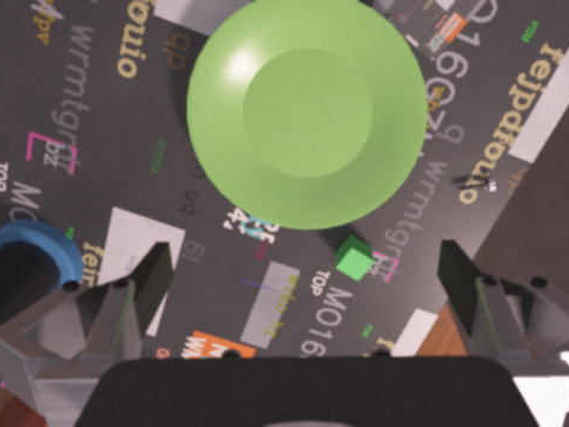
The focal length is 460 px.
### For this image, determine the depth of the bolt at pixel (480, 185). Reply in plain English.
39.2cm, roughly.

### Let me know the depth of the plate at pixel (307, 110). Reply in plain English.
Maybe 38.1cm.

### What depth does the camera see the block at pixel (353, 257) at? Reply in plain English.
Around 41.3cm.

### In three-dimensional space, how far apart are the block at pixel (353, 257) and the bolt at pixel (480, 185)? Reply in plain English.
~12.9cm

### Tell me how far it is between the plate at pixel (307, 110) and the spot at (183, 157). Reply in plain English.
Somewhere around 11.9cm.

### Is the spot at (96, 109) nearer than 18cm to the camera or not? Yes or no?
no

